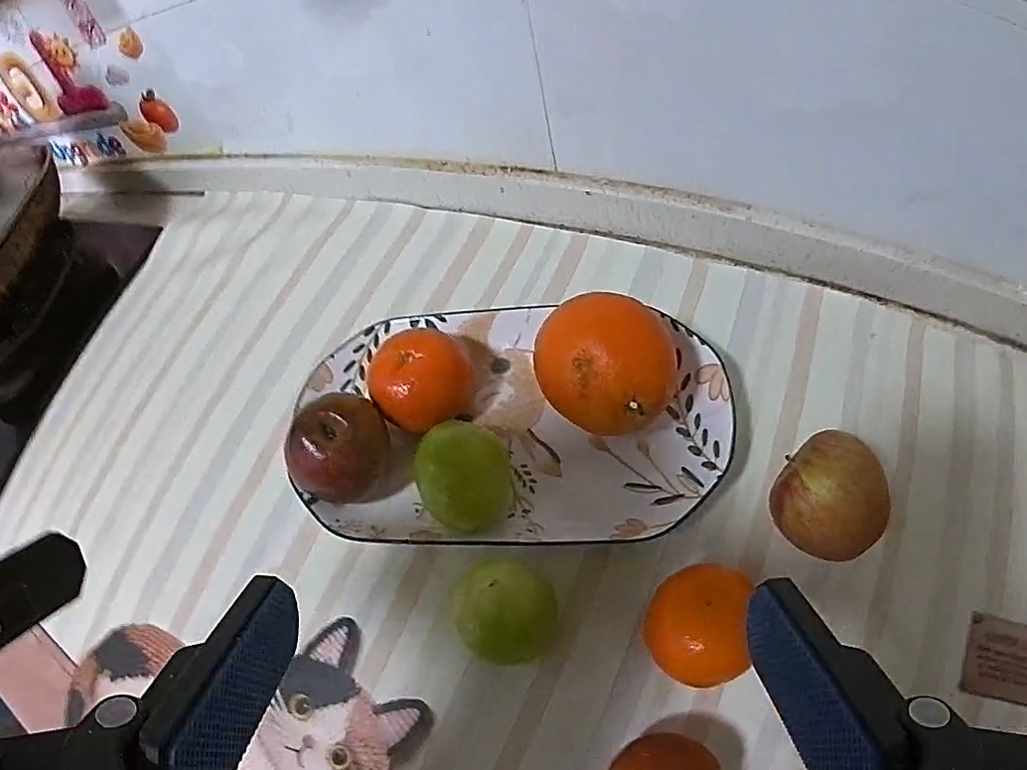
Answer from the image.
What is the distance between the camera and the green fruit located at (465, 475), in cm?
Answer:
31.8 centimetres
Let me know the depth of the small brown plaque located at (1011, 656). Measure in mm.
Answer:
254 millimetres
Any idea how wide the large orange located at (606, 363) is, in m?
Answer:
0.079 metres
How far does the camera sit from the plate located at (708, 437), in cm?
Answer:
33.9 centimetres
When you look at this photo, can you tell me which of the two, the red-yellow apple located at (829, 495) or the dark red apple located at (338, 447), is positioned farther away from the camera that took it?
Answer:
the dark red apple
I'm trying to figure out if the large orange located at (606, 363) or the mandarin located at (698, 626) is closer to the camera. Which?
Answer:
the mandarin
